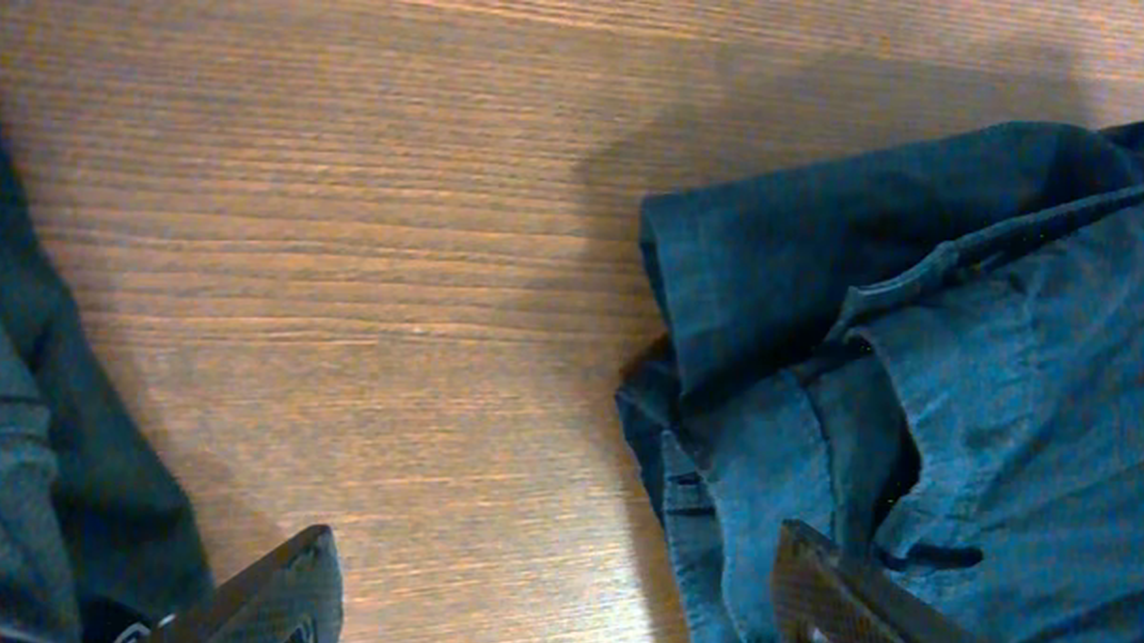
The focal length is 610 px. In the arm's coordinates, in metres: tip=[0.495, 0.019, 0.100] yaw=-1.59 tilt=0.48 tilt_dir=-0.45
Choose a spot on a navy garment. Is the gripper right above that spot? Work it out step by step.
Navy garment: at (79, 548)
Spot straight below the gripper: (486, 434)
Gap right in the image ≈ -0.113 m
Gap up in the image ≈ -0.026 m
Image right, in the arm's axes = (cos(yaw), sin(yaw)) = (cos(-1.59), sin(-1.59)) = (-0.019, -1.000)
Image up, in the arm's axes = (-sin(yaw), cos(yaw)) = (1.000, -0.019)
Move = gap right · image right + gap up · image up = -0.113 · (-0.019, -1.000) + (-0.026) · (1.000, -0.019) = (-0.024, 0.113) m
Goal = tip + move = (0.495, 0.019) + (-0.024, 0.113) = (0.471, 0.132) m
Length of the move = √((-0.024)² + 0.113²) = 0.116 m
Lined up (within 0.02 m)? 0.116 ≥ 0.02, so no
